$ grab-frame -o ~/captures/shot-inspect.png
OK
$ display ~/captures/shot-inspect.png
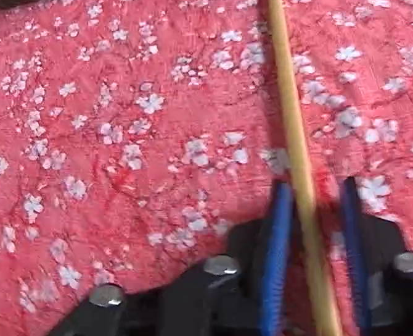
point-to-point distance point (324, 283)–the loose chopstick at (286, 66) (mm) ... 92
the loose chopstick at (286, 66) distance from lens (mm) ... 156
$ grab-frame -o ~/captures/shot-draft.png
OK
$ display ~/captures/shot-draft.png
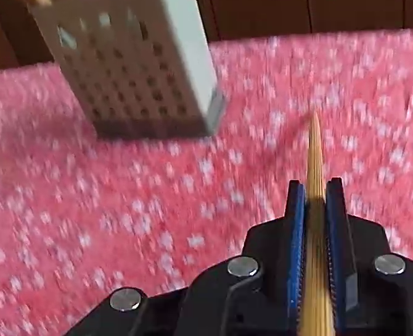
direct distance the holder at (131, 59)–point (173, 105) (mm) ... 50
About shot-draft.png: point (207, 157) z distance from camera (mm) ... 303
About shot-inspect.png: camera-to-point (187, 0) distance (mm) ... 204
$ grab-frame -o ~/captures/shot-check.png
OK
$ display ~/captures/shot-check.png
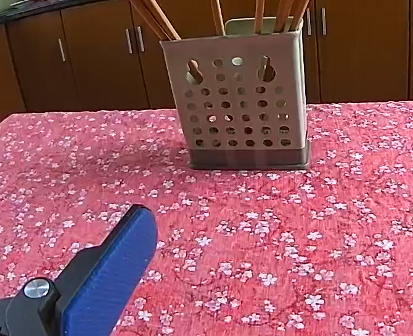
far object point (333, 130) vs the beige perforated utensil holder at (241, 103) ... point (333, 130)
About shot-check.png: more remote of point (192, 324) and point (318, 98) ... point (318, 98)
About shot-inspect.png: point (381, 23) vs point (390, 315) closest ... point (390, 315)
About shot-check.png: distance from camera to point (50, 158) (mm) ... 492
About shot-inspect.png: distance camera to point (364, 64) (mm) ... 148
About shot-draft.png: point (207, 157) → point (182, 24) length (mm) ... 104
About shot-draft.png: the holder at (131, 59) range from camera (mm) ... 276
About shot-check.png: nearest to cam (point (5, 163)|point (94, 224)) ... point (94, 224)
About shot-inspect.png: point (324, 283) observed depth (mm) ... 111
